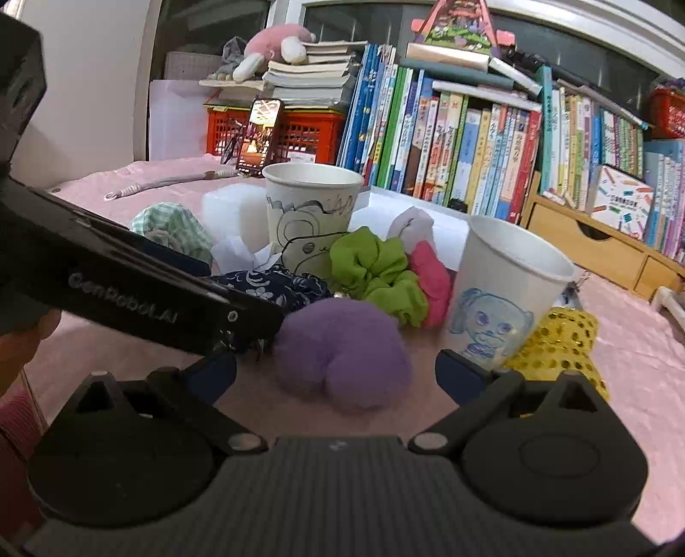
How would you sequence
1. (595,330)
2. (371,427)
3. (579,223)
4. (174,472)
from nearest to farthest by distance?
(174,472)
(371,427)
(595,330)
(579,223)

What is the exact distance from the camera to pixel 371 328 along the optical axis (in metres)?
0.158

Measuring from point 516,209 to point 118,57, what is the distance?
827mm

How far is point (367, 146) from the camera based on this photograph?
0.566 metres

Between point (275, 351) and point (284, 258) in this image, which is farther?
point (284, 258)

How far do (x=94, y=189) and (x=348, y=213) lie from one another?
0.480m

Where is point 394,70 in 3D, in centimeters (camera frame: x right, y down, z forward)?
(10.1, -37.1, 49.3)

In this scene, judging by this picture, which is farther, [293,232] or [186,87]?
[186,87]

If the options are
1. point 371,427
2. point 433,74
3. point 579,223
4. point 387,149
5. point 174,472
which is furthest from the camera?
point 387,149

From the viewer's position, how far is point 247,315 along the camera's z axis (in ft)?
0.458

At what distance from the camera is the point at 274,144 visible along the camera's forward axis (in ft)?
1.910

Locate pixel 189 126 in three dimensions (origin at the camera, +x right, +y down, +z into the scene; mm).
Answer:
(-368, -363, 666)

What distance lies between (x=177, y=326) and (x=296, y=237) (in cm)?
14.1

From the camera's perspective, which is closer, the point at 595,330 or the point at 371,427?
the point at 371,427

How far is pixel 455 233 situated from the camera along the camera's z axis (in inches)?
16.87

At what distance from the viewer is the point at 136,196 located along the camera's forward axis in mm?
408

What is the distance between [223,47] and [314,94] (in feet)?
1.256

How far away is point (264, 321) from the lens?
15.0 centimetres

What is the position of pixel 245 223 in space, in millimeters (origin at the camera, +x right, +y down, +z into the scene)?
(-73, -39, 242)

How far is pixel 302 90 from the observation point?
0.549 metres

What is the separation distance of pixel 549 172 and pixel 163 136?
2.668ft

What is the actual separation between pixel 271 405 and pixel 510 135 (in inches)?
21.77

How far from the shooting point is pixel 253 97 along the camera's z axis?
0.627m
